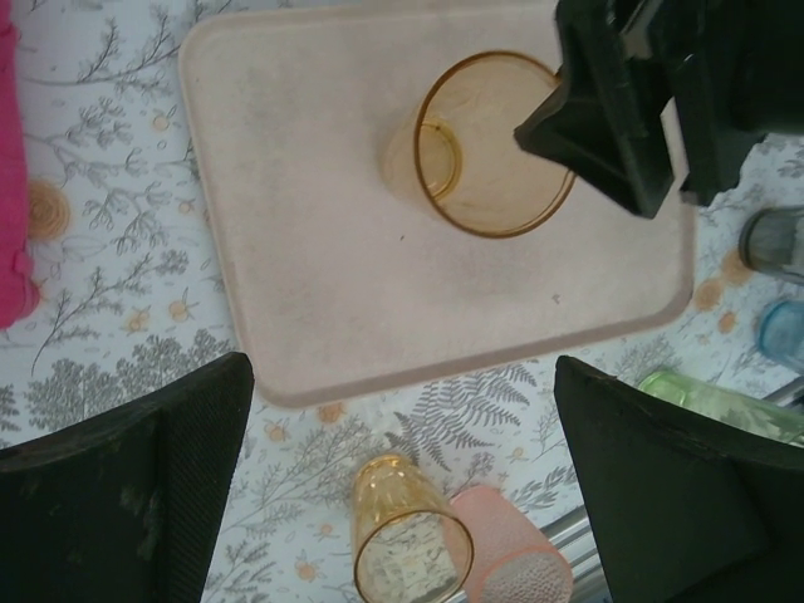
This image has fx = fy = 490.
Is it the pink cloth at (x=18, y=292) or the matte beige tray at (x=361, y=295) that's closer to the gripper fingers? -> The matte beige tray
